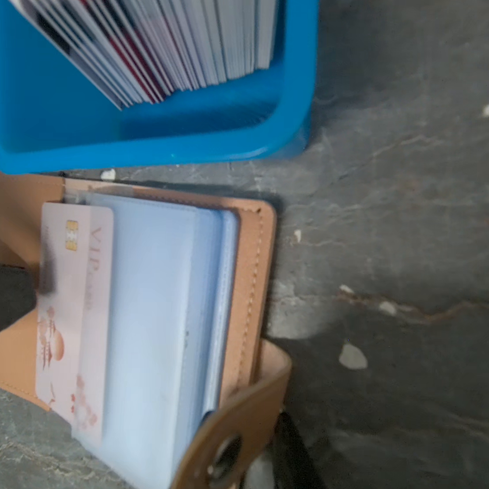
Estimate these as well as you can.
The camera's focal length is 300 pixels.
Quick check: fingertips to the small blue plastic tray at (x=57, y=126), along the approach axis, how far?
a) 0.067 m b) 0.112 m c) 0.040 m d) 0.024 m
c
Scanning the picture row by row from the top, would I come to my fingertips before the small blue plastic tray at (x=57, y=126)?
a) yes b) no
b
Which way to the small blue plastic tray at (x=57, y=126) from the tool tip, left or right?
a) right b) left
b
